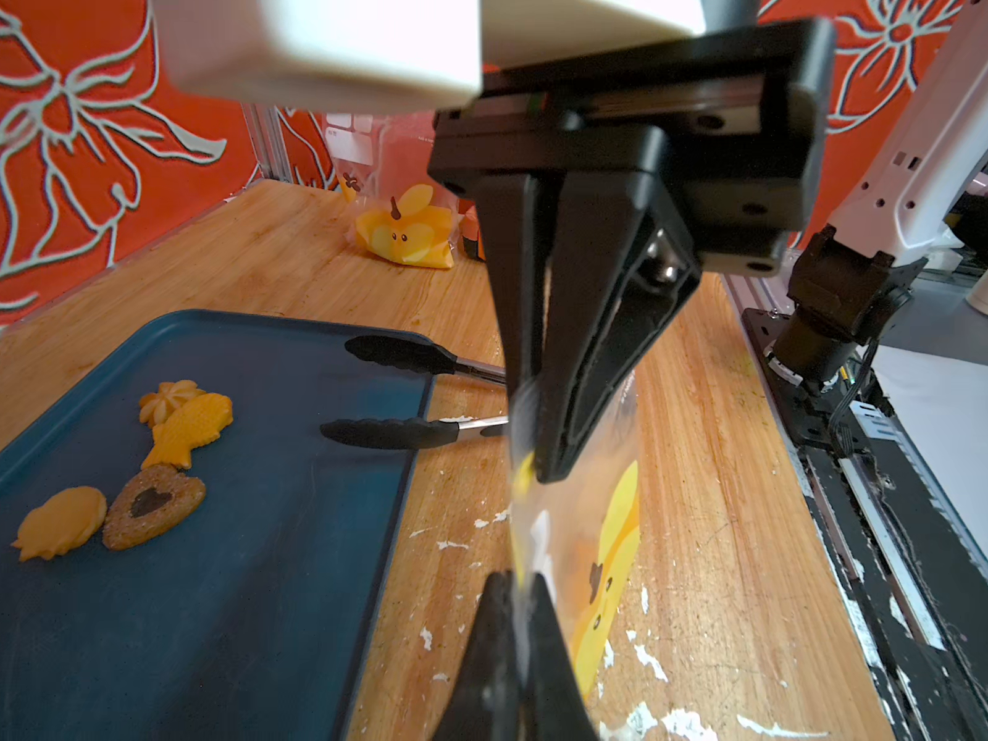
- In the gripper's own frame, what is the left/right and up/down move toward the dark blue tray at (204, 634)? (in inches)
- You'd move 7 inches to the left and 6 inches down.
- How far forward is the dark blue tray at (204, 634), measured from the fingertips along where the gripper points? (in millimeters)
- Around 76 millimeters to go.
